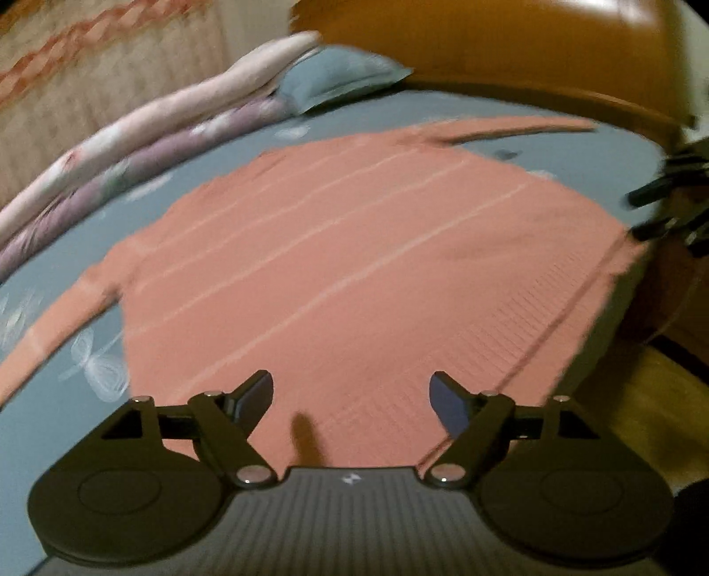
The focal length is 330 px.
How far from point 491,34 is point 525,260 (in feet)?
2.809

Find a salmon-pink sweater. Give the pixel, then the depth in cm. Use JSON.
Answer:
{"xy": [354, 265], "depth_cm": 27.0}

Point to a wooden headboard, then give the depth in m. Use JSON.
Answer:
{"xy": [510, 48], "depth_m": 0.625}

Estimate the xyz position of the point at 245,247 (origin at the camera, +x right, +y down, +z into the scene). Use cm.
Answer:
(-10.9, -5.4, 32.9)

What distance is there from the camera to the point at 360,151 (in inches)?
19.42

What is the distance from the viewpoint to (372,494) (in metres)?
0.054

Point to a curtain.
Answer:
[88,57]

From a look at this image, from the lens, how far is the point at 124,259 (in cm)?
38.5

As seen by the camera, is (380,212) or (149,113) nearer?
(380,212)

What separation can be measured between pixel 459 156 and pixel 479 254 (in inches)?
8.88

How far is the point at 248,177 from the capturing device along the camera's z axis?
503 millimetres

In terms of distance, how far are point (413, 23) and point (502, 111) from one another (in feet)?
1.745

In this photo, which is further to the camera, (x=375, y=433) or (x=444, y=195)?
(x=444, y=195)

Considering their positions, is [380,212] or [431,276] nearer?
[431,276]

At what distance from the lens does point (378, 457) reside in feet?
0.504

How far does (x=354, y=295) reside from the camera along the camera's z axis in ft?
0.795

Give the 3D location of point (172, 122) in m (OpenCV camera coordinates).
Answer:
(-0.531, -0.527, 0.773)

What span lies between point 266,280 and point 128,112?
7.935 feet

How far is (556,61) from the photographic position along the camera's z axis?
1.782 ft

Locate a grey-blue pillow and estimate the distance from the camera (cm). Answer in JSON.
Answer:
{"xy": [341, 75], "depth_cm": 85.8}

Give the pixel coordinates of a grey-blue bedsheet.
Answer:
(67,421)

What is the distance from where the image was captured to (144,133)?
735mm
